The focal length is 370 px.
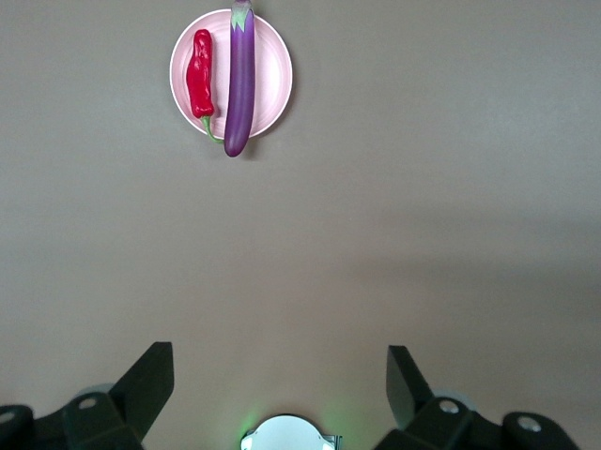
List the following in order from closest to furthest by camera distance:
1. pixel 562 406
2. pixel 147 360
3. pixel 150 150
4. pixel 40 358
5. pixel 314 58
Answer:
pixel 147 360 → pixel 314 58 → pixel 150 150 → pixel 562 406 → pixel 40 358

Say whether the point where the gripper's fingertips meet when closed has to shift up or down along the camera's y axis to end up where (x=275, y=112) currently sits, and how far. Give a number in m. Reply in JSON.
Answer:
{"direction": "up", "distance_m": 0.251}

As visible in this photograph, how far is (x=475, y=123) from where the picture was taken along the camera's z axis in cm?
59.3

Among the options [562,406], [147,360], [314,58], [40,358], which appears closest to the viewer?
[147,360]

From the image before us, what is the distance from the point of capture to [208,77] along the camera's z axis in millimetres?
571

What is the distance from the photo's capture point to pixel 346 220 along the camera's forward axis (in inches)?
25.03

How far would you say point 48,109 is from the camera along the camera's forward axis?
0.626 meters

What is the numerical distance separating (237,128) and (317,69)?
6.57 inches

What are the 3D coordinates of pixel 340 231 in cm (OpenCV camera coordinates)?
(6.5, 0.4, 64.0)

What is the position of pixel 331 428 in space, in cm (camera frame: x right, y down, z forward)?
(5.7, 39.8, 72.0)

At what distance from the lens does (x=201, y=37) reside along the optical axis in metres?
0.558

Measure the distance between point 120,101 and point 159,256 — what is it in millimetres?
277

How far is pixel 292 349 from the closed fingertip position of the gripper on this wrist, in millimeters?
551

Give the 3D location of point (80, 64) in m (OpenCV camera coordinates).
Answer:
(-0.377, -0.279, 0.610)

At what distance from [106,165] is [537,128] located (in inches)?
28.91

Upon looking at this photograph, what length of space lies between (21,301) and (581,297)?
1045 mm

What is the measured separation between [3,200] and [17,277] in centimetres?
14.8

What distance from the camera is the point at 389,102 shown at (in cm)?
59.5

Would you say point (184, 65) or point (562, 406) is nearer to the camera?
point (184, 65)

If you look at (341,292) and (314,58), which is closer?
(314,58)

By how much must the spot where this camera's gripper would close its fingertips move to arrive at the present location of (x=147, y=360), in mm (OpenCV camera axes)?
(-46, -15, -33)

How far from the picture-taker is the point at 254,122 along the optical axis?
603 mm

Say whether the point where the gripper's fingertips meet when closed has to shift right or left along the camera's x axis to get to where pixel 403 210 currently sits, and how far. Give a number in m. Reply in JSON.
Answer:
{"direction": "right", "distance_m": 0.182}

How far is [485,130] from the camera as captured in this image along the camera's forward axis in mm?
594

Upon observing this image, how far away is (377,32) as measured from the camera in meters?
0.576

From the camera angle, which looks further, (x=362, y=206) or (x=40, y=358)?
(x=40, y=358)

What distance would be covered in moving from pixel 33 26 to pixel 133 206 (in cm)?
33.4
